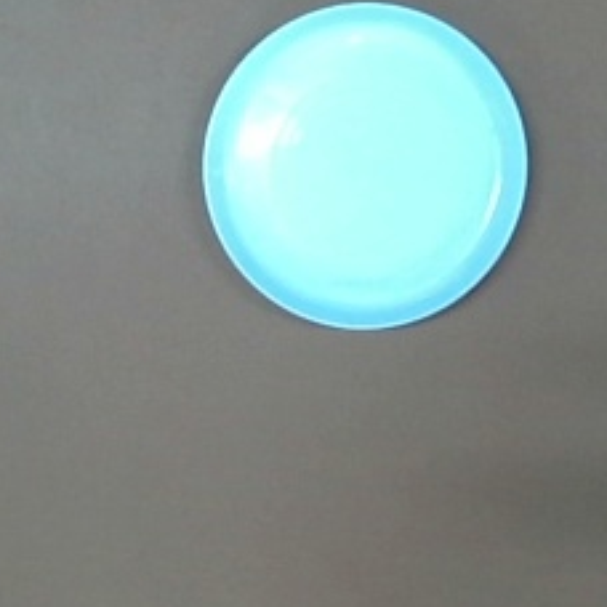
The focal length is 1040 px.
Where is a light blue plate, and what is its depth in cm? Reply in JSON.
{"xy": [366, 158], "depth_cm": 60.3}
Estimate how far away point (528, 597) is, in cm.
63.3
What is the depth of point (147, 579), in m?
0.648
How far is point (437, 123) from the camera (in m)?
0.597
